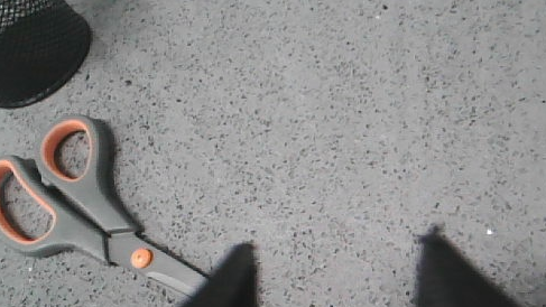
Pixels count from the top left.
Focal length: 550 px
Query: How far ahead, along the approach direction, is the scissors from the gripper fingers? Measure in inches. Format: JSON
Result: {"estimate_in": 6.3}
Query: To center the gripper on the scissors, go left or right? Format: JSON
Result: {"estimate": "left"}
